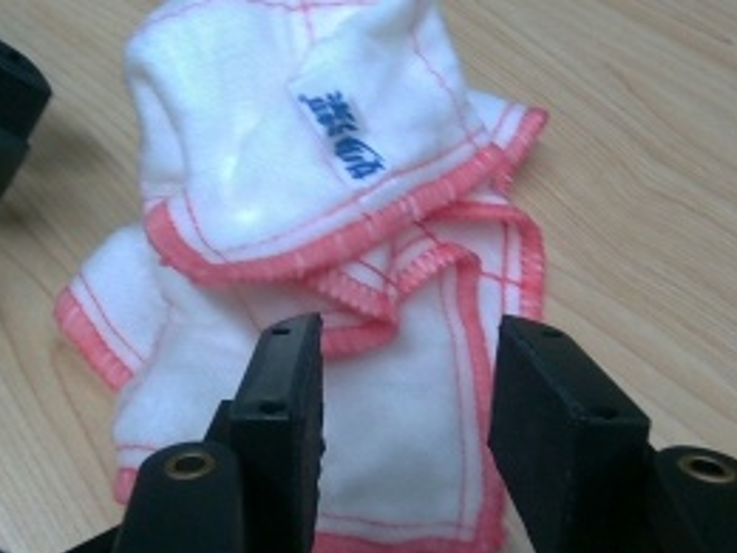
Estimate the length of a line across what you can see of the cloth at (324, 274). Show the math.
Actual span: about 11.9 cm
Edges: (112, 238), (539, 312)
Span in the image = sqrt((539 - 112)^2 + (312 - 238)^2) = 433 px
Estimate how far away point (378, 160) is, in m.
0.144
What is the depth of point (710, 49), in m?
0.253
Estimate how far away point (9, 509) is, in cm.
13.9
